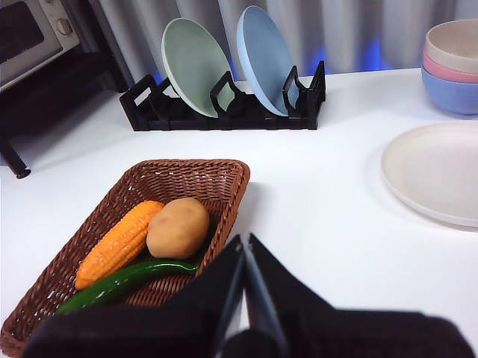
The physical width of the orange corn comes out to 4.4 cm.
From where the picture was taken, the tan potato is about 38.0 cm away.
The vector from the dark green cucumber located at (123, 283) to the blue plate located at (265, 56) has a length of 46.1 cm.
